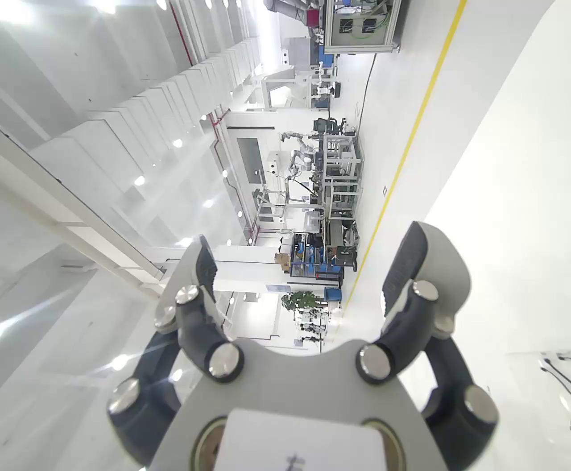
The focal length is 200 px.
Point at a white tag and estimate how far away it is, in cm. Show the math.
Location: (302, 442)
Endpoints: (221, 440), (383, 440)
Span in pixels = 383 − 221 = 162 px
Actual span ≈ 3.6 cm
Distance = focal length × actual span / span in pixels = 200 × 3.6 / 162 = 4.4 cm
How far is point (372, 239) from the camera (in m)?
3.346
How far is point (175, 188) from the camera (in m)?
4.607
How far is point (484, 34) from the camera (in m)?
1.198
